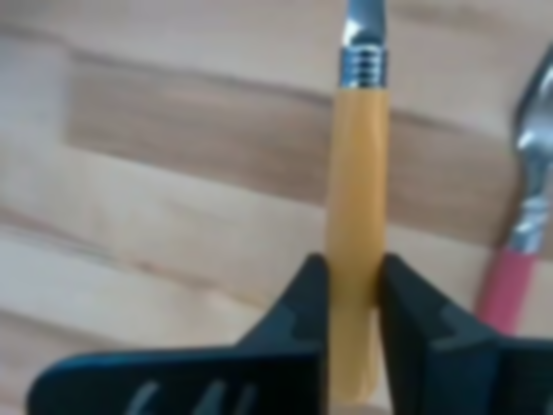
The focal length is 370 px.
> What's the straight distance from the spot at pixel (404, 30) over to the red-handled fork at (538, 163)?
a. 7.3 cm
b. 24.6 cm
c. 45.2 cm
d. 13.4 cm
a.
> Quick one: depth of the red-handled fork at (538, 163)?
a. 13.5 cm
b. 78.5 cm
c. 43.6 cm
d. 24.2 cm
a.
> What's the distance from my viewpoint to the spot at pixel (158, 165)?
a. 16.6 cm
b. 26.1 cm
a.
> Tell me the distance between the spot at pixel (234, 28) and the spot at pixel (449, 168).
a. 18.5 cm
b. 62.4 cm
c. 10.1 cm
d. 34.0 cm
c.
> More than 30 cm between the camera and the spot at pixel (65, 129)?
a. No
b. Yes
a.
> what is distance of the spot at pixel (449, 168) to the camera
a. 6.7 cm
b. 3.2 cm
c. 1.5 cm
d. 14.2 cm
d.
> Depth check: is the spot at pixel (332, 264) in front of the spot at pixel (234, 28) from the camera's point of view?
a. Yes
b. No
a.
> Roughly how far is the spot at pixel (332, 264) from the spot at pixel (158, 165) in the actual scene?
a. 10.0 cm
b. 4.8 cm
a.
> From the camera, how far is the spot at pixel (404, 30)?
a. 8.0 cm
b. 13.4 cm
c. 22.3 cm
b.
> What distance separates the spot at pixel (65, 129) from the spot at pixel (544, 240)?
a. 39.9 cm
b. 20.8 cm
b.
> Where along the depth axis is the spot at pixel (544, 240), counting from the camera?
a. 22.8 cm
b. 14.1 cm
b.
